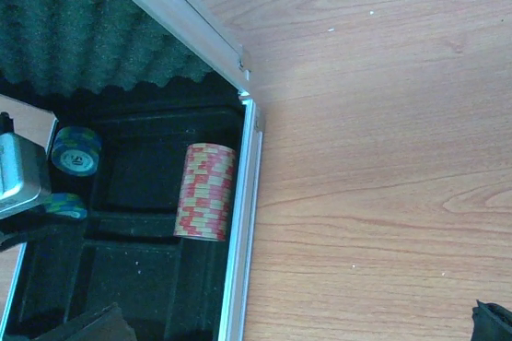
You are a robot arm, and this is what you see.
Relative to the jaws, the side-to-side position of the case near (182, 299) is 3.5 inches to the left.
The gripper's remaining advance to be level with the case near (182, 299) is 5.4 inches.
